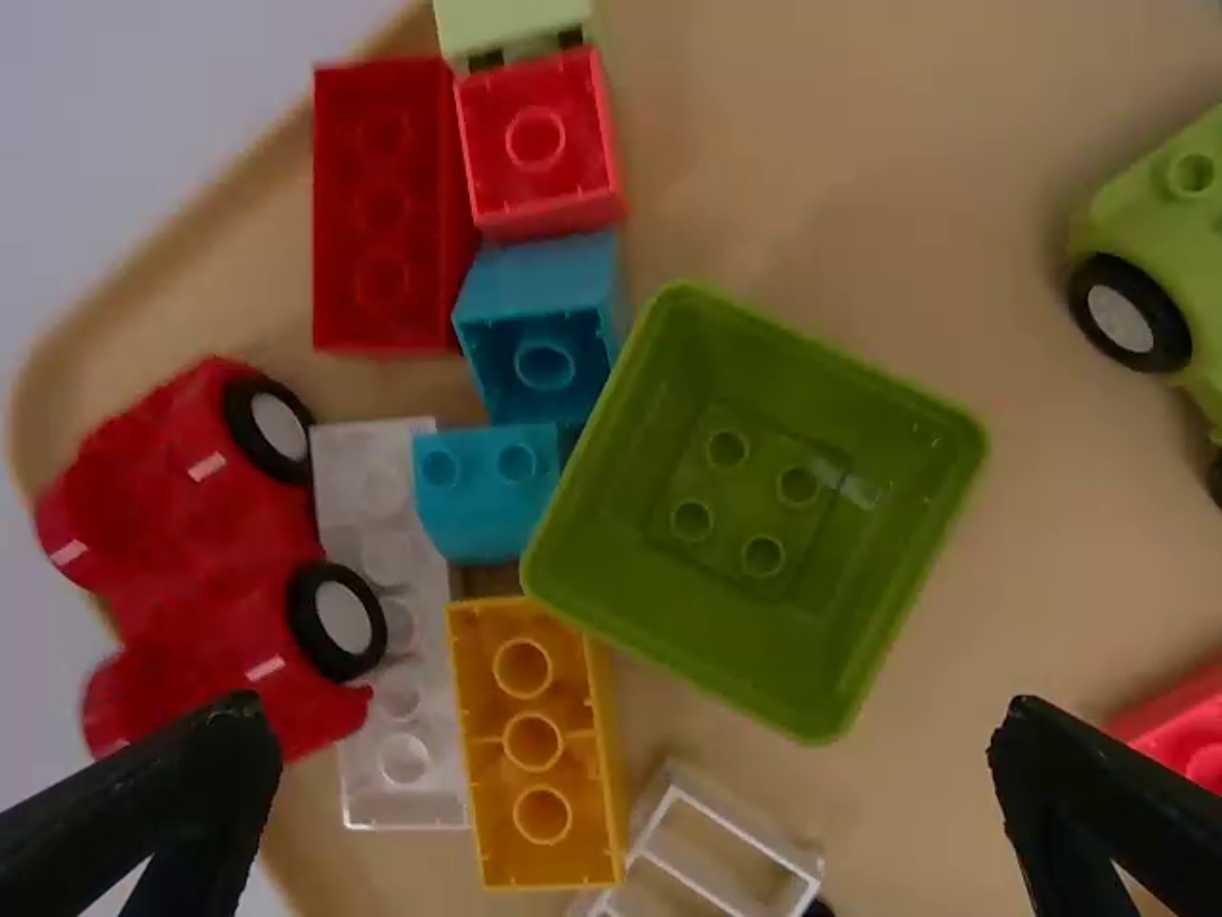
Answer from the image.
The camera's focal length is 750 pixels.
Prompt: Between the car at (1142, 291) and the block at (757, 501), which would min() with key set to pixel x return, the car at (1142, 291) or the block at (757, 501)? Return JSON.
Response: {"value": "the block"}

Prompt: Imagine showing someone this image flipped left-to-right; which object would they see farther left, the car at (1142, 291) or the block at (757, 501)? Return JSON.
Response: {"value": "the car"}

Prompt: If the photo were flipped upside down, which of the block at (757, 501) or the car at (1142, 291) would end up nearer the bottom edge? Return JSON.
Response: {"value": "the car"}

